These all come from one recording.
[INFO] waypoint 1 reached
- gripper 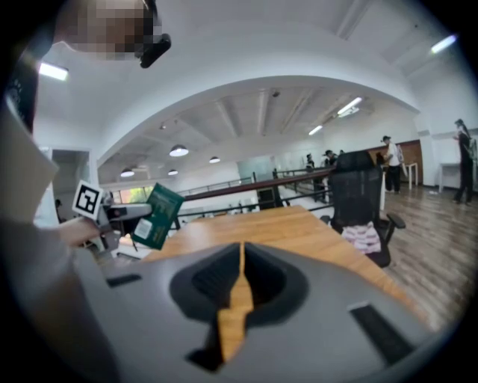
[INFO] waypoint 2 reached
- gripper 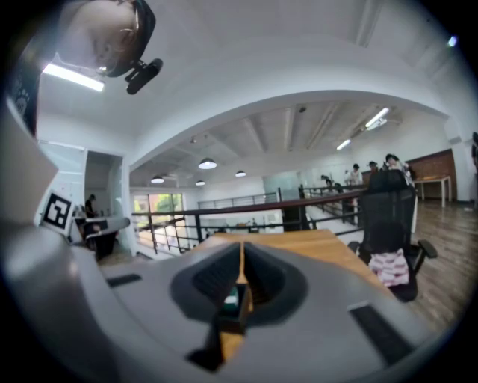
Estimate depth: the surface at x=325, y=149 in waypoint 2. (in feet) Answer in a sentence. The camera is 17.8 ft from the surface at x=325, y=149 in waypoint 2.
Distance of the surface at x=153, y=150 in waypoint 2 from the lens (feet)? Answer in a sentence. The depth is 5.8 ft.
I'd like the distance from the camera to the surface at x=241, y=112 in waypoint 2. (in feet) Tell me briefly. 4.2 ft from the camera.
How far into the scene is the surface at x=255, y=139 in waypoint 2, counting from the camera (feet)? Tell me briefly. Roughly 15.9 ft.
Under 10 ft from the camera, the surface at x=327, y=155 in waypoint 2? nope
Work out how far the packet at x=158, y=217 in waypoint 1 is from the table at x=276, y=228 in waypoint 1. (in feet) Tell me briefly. Looks like 1.9 ft.
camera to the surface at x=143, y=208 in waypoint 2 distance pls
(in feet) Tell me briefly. About 16.6 ft from the camera.
